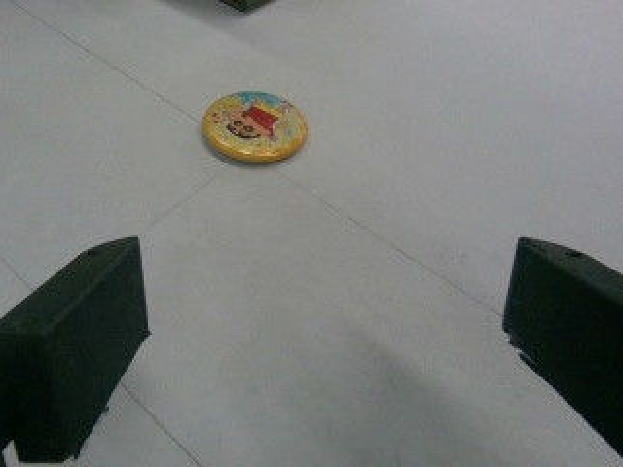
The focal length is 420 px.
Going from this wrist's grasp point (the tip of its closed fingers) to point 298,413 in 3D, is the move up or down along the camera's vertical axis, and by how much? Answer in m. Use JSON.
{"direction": "down", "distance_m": 0.042}

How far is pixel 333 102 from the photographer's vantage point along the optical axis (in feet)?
0.657

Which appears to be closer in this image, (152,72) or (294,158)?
(294,158)

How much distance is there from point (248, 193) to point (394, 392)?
0.086 m

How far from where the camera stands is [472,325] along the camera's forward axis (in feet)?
0.463

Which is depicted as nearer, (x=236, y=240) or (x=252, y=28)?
(x=236, y=240)

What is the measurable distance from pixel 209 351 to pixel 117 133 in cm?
10.4

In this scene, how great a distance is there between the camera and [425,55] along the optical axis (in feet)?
0.766

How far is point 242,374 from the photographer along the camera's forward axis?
12.1 cm

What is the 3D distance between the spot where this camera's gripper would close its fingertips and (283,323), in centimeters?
3.0

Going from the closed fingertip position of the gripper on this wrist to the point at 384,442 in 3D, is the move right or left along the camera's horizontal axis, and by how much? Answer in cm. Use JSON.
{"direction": "right", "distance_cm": 1.8}

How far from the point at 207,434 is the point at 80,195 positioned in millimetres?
98

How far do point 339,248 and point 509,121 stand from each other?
117 mm

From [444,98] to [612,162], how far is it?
79mm

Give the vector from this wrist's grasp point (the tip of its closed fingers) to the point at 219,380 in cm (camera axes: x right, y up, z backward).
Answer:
(-2.8, -3.4, -0.7)

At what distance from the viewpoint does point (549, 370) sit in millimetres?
84

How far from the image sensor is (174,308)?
0.130 meters

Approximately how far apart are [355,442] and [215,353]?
1.83 inches

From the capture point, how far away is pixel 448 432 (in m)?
0.120

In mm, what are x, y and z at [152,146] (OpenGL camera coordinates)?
(-65, 36, -169)

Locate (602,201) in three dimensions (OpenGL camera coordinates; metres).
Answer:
(0.121, 0.013, -0.183)

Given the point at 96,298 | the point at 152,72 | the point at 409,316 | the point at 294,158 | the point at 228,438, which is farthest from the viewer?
the point at 152,72

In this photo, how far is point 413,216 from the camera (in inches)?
6.49

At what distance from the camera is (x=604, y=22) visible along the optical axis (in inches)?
10.95

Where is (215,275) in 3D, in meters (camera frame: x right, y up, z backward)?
(-0.032, -0.014, -0.139)

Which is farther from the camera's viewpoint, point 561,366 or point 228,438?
point 228,438

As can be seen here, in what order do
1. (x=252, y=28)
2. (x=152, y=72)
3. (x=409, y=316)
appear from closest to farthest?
1. (x=409, y=316)
2. (x=152, y=72)
3. (x=252, y=28)
